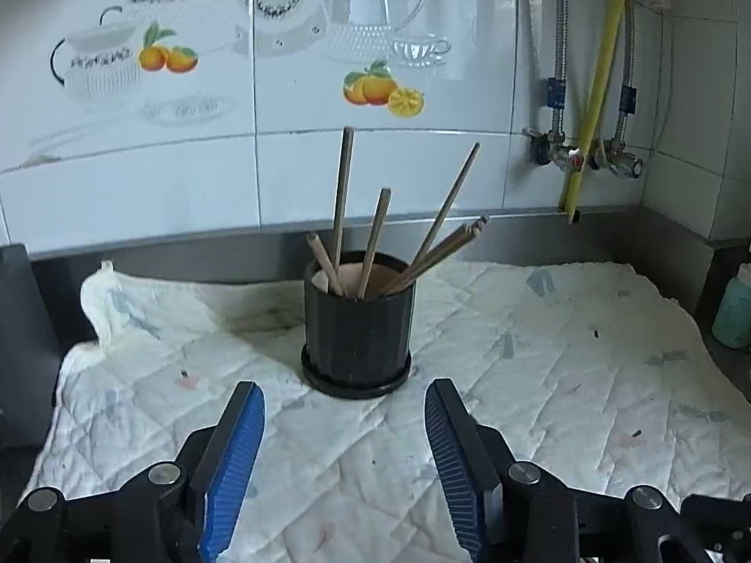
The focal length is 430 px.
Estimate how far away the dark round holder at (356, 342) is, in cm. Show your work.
True size ≈ 9.9 cm
Edges: (305, 329), (409, 333)
Apparent size = √((409 − 305)² + (333 − 329)²) = 104 px
Distance = focal length × true size ÷ apparent size = 430 × 9.9 ÷ 104 = 40.9 cm
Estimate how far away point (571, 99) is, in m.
0.526
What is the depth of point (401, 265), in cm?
42.1
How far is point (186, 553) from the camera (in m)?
0.062
